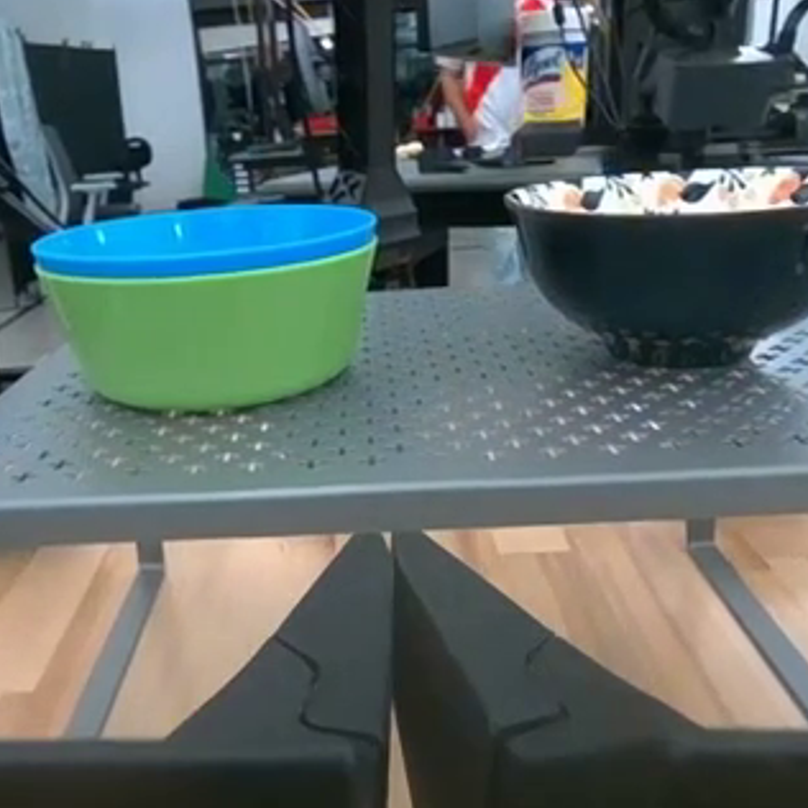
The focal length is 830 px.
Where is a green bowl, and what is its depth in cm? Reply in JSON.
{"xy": [218, 331], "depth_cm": 24.5}
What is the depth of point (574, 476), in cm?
20.5
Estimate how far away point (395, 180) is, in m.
0.711
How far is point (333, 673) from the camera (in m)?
0.067
